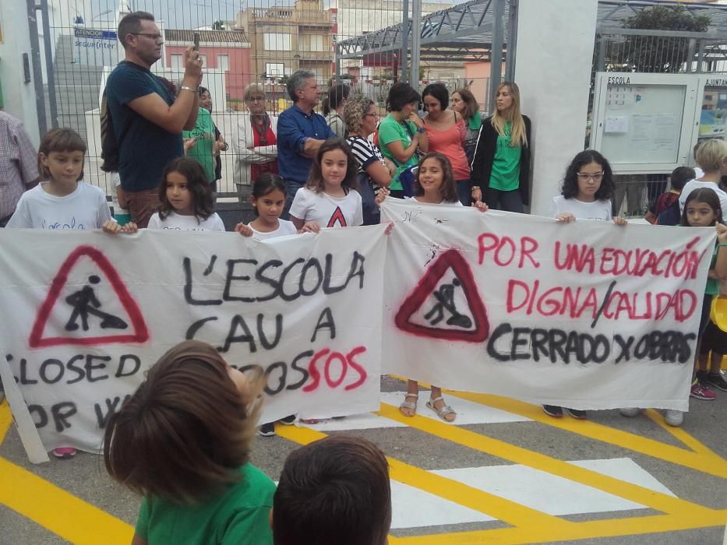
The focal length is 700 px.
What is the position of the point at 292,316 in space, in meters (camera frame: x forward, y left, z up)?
(3.95, 0.40, -0.25)

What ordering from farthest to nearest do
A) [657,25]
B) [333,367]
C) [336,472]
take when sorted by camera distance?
[657,25], [333,367], [336,472]

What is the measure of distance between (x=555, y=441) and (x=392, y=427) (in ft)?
3.13

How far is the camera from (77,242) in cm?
359

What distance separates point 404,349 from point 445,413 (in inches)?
18.3

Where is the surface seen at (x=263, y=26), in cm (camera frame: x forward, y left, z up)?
(669, 95, 236)

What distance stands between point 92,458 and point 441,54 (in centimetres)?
1106

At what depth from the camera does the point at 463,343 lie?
14.3 feet

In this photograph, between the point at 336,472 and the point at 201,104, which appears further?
the point at 201,104

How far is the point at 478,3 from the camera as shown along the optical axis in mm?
8602

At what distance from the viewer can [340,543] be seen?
1438 mm

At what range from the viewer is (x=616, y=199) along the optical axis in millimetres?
7508

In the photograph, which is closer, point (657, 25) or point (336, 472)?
point (336, 472)

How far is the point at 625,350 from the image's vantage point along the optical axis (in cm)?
435

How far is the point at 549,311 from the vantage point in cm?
432

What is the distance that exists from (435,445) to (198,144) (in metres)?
3.56

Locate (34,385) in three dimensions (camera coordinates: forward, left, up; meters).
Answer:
(3.60, 1.69, -0.58)

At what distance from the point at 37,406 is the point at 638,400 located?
3.49 metres

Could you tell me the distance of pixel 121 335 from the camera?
12.1 ft

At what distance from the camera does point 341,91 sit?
21.5 ft

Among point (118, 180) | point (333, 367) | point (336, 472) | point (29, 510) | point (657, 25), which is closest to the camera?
point (336, 472)

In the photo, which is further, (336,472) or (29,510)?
(29,510)

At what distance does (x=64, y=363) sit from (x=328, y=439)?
2506 millimetres
